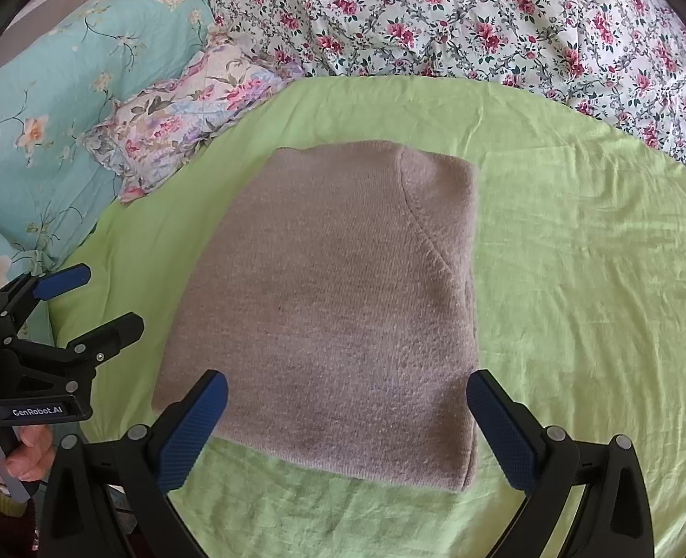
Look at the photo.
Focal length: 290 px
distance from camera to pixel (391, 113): 36 centimetres
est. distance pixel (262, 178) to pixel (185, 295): 14 centimetres
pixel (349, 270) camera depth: 18 centimetres
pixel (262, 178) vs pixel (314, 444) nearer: Pixel (314, 444)
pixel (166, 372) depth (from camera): 18 centimetres
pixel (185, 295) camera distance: 20 centimetres
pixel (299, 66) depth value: 49 centimetres
